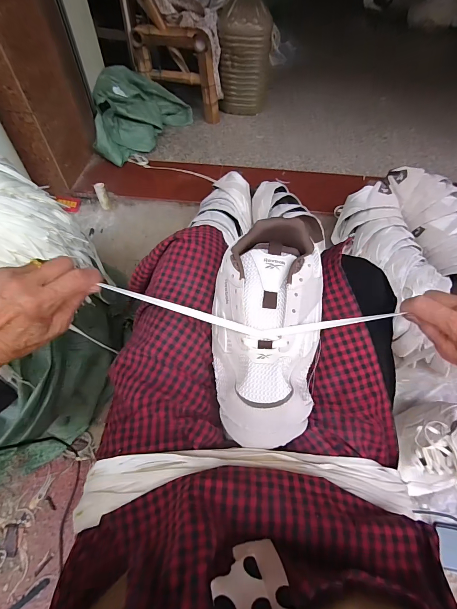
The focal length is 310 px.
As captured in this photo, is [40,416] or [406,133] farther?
[406,133]

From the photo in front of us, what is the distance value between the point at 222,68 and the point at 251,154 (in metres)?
0.356

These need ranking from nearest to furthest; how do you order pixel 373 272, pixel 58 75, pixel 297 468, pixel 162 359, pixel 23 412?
pixel 297 468
pixel 162 359
pixel 373 272
pixel 23 412
pixel 58 75

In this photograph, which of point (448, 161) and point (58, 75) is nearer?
point (58, 75)

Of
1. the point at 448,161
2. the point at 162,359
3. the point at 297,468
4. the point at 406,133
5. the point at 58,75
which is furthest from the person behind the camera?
the point at 406,133

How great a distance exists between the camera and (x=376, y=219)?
791 mm

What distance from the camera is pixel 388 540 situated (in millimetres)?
253

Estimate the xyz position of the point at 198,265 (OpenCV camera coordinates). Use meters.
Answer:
(-0.038, -0.050, 0.394)

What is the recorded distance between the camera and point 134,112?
1109 mm

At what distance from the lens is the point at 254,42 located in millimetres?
1101

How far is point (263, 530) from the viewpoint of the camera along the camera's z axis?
0.254 meters

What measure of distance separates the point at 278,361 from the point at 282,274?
0.315 ft

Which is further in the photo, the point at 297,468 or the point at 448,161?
the point at 448,161

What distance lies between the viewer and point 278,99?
1393 mm

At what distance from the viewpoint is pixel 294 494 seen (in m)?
0.274

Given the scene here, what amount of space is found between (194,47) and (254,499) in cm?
131.8

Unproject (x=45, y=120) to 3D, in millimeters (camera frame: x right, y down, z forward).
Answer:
(-511, -514, 868)

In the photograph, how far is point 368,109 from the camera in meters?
1.326

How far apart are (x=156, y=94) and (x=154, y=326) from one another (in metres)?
1.181

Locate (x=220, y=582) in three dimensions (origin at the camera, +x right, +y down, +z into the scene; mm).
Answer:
(-5, 172, 192)

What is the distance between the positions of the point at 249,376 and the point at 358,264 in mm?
222

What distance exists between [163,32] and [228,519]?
134.5 centimetres

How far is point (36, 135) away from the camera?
34.18 inches
